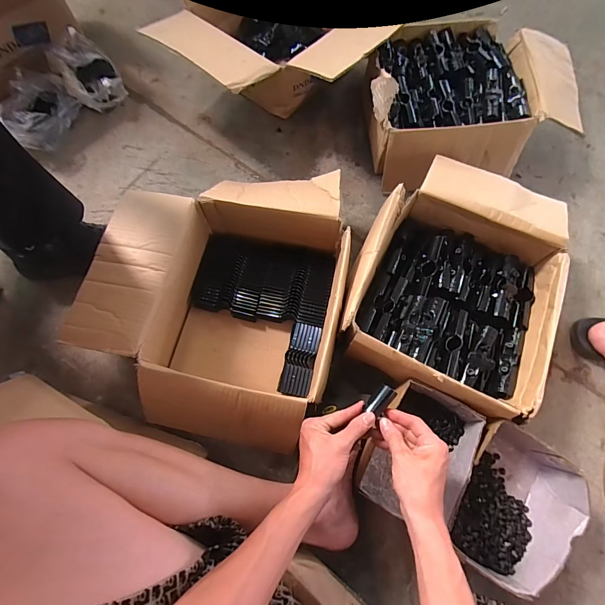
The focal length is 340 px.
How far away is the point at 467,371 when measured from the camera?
0.572m

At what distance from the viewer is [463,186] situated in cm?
64.0

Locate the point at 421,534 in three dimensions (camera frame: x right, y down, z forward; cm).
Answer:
(13.0, 25.4, 37.1)

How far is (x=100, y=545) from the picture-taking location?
32.4 centimetres

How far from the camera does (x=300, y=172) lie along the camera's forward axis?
2.677 ft

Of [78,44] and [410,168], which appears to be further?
[78,44]

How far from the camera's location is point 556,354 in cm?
66.0

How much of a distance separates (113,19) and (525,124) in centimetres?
117.8

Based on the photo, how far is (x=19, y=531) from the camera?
29.7cm

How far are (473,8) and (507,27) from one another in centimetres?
11.4

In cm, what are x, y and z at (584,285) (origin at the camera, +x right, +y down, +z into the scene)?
(59.0, -3.6, 70.9)

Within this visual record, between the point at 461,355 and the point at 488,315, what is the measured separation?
101 mm

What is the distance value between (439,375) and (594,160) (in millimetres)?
720

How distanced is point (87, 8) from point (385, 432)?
4.713 feet

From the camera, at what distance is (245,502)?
43.7cm

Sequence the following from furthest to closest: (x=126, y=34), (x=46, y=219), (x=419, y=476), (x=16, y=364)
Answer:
1. (x=126, y=34)
2. (x=16, y=364)
3. (x=46, y=219)
4. (x=419, y=476)

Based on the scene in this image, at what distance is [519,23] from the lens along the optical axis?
95.8cm

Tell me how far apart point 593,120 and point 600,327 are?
1.890ft

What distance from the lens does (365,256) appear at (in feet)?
1.977

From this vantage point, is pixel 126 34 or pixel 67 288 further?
pixel 126 34

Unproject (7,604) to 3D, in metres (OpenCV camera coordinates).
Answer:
(-0.251, 0.257, 0.289)

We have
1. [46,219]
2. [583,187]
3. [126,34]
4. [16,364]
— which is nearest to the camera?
[46,219]

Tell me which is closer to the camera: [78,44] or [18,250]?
[18,250]
